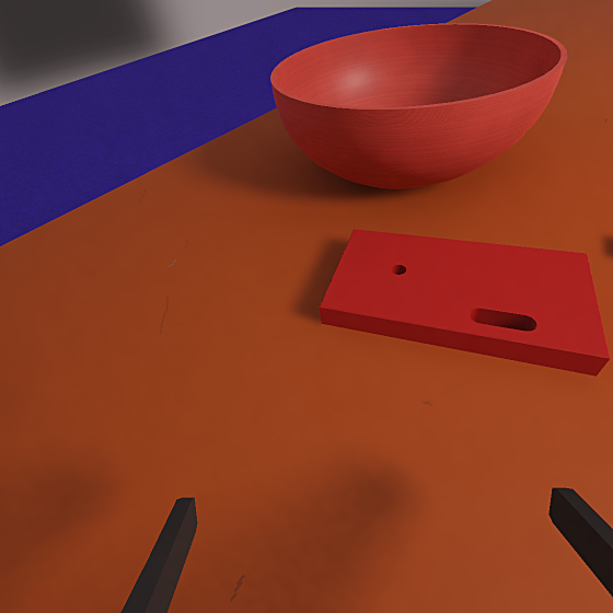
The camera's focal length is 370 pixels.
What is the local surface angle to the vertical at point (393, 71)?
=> Approx. 24 deg.
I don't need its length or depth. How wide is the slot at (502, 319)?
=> Approx. 0.009 m.
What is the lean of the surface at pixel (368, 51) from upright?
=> Approx. 6 deg.
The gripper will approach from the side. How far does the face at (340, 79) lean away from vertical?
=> Approx. 20 deg.
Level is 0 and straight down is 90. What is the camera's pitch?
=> Approx. 46 deg.
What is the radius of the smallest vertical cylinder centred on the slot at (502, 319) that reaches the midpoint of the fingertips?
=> Approx. 0.094 m.
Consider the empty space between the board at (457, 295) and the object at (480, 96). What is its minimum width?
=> Approx. 0.035 m.
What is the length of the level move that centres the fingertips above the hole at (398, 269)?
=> Approx. 0.110 m.
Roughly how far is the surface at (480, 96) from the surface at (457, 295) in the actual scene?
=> Approx. 0.199 m.
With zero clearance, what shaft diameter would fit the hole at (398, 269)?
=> Approx. 0.007 m.
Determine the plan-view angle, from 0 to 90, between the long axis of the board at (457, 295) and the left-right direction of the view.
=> Approx. 20 deg.
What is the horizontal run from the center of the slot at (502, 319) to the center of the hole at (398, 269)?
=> Approx. 0.049 m.
